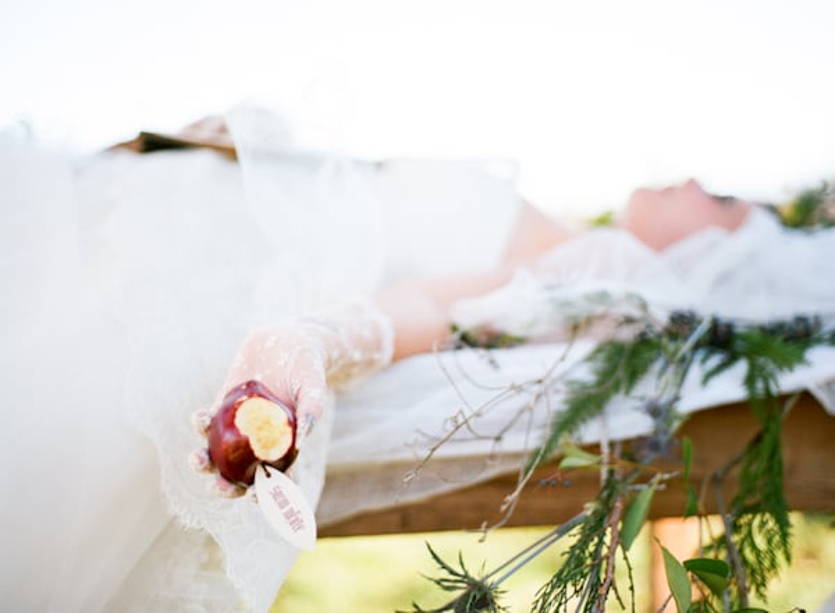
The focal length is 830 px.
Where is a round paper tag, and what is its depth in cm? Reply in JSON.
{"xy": [285, 507], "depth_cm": 57.5}
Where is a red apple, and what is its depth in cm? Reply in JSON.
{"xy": [251, 432], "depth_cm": 58.0}
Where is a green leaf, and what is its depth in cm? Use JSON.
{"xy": [636, 516], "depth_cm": 72.3}
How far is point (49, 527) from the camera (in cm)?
70.2
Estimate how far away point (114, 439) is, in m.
0.742
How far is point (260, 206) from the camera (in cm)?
97.3
